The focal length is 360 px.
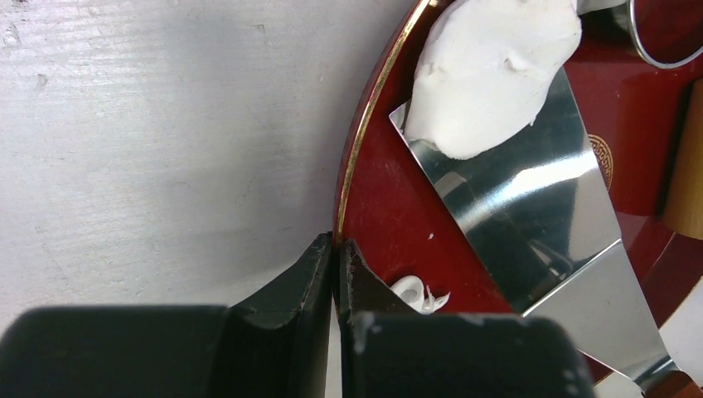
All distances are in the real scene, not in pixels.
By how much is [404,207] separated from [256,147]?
0.069m

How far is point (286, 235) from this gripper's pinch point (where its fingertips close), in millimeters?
24

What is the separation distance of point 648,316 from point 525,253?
0.080m

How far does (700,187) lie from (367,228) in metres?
0.212

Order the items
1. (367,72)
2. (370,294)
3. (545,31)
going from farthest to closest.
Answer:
1. (367,72)
2. (545,31)
3. (370,294)

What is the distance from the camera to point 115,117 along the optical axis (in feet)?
0.387

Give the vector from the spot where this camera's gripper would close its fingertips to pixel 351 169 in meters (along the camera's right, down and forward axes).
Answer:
(0.006, -0.029, -0.026)

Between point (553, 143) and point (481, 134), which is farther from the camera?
point (553, 143)

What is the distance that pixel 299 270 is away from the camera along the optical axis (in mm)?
103

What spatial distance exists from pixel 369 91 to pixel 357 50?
2.8cm

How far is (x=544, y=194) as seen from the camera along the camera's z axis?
0.163 m

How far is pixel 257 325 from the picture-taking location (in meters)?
0.041

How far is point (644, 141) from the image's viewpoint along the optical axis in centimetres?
21.4

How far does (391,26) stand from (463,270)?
124 mm

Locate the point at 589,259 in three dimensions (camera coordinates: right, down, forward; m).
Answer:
(0.123, 0.029, 0.182)

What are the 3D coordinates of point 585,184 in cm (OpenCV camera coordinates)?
(11.2, -0.9, 16.8)

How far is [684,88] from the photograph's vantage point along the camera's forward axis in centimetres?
20.8

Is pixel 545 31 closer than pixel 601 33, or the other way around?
pixel 545 31

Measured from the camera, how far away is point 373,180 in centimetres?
14.9

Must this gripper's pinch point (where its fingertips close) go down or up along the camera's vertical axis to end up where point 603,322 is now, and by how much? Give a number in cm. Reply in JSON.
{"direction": "down", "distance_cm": 4.5}

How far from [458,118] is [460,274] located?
92 millimetres

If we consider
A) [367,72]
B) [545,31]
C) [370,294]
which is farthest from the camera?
[367,72]

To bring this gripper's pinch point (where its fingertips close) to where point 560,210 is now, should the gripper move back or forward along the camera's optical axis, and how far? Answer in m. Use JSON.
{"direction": "forward", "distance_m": 0.020}

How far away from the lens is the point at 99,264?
13.3 cm

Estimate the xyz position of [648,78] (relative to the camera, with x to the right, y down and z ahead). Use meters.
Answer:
(0.165, -0.069, 0.195)

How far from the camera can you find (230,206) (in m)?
0.143

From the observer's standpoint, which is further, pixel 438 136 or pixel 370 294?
pixel 438 136
